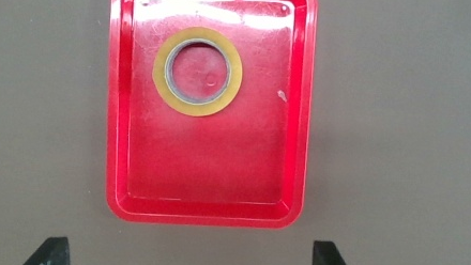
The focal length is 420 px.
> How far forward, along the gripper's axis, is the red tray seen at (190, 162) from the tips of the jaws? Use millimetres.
410 millimetres
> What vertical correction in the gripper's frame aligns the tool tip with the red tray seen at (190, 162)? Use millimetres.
76 millimetres down
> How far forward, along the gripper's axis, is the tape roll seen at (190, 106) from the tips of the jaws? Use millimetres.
363 millimetres
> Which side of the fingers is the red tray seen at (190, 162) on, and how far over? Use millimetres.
30 millimetres to the left
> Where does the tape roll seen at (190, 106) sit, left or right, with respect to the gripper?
left
